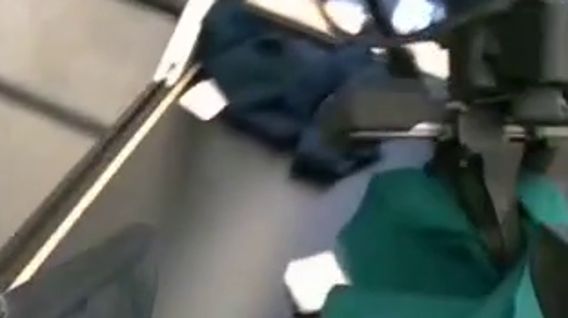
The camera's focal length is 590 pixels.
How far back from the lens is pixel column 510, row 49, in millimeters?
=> 265 millimeters
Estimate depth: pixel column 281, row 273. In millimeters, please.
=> 429 millimeters
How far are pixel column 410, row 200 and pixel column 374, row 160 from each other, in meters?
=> 0.258 meters
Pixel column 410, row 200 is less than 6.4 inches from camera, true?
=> No
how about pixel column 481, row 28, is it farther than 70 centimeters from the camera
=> No
